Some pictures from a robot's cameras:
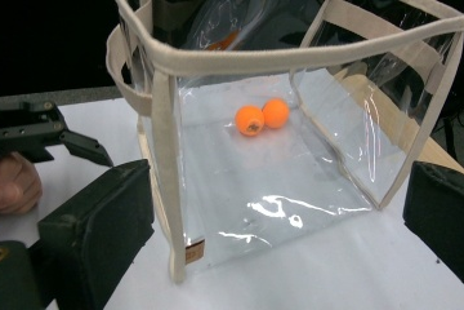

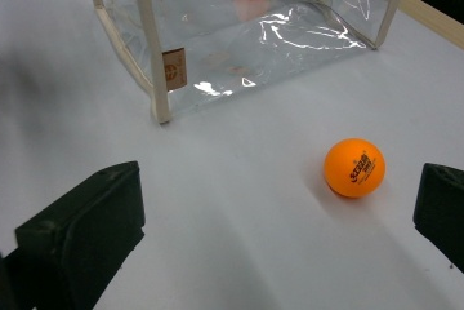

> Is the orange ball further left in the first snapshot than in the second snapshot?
Yes.
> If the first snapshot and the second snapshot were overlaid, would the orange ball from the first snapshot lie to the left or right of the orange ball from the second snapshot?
Left.
